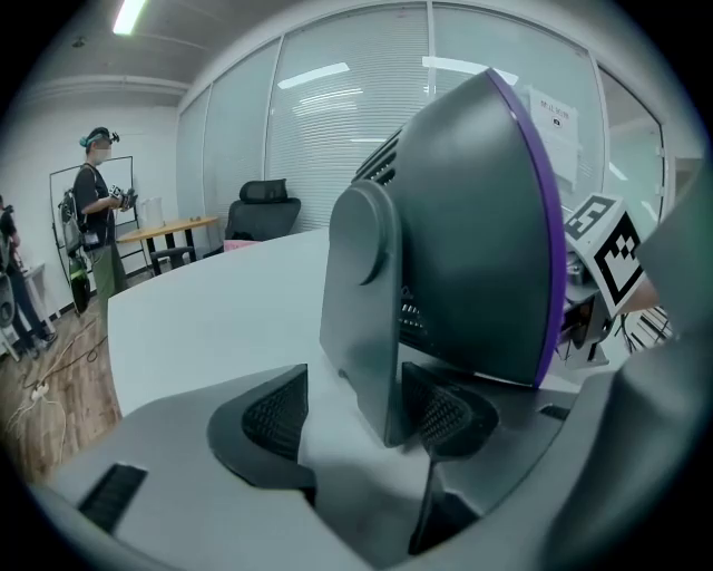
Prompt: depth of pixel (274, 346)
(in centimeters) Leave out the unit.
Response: 14.2

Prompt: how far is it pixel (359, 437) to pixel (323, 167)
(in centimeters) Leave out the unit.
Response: 114.9

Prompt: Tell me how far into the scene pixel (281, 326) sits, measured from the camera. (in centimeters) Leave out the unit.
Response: 16.8

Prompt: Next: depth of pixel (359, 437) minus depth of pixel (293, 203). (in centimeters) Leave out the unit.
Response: -85.9

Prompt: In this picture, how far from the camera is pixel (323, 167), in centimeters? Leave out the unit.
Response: 88.0

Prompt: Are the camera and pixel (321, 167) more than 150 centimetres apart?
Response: no

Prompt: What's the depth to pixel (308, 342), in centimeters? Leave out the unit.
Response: 15.2

